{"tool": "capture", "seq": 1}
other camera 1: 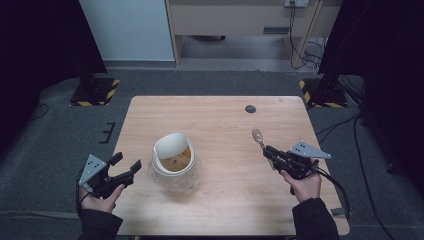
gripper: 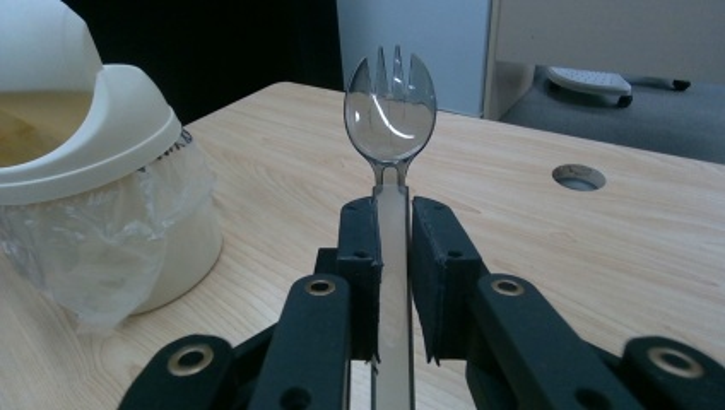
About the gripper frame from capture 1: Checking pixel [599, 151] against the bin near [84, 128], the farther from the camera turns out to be pixel [599, 151].
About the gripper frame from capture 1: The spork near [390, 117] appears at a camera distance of 4.8 inches.
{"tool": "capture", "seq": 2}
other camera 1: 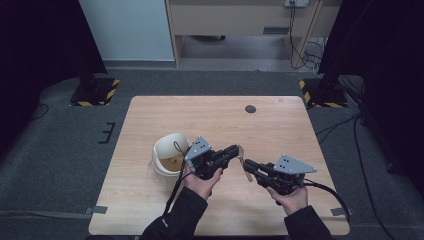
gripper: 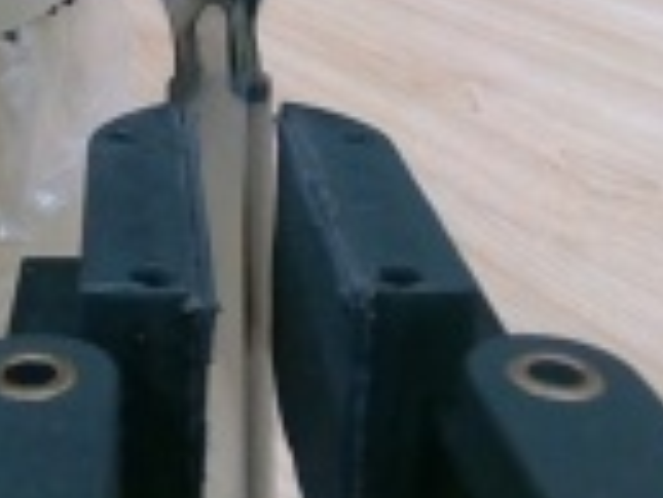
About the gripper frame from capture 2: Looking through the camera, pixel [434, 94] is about 18.0 inches away.
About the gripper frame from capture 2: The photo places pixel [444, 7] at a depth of 20.4 inches.
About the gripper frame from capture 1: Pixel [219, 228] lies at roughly 14.1 inches from the camera.
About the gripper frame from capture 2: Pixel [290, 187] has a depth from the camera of 3.8 inches.
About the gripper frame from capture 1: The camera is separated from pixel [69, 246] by 9.5 inches.
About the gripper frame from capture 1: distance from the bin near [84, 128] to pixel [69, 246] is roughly 3.1 inches
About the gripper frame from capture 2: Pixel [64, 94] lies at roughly 10.7 inches from the camera.
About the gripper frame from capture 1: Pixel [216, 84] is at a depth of 49.3 inches.
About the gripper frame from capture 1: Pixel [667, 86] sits 70.1 inches from the camera.
